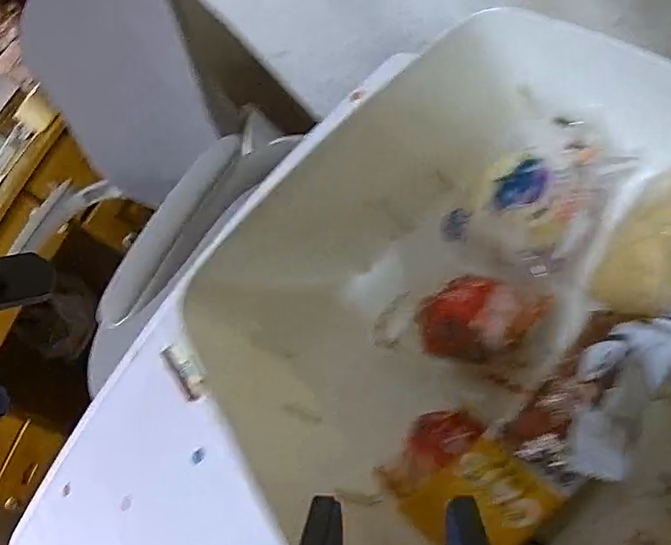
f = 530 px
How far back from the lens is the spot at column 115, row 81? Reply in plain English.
The spot at column 115, row 81 sits 0.718 m from the camera.

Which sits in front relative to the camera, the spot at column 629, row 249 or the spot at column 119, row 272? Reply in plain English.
Of the spot at column 629, row 249 and the spot at column 119, row 272, the lower depth value goes to the spot at column 629, row 249.

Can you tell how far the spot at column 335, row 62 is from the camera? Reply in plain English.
The z-distance from the camera to the spot at column 335, row 62 is 0.540 m.

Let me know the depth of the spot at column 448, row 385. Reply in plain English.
The estimated depth of the spot at column 448, row 385 from the camera is 0.247 m.

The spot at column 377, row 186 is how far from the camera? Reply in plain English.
The estimated depth of the spot at column 377, row 186 from the camera is 0.322 m.

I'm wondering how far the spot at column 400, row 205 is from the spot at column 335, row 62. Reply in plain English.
The spot at column 335, row 62 and the spot at column 400, row 205 sit about 0.285 m from each other.

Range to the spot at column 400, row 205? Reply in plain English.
The spot at column 400, row 205 lies at roughly 0.327 m from the camera.

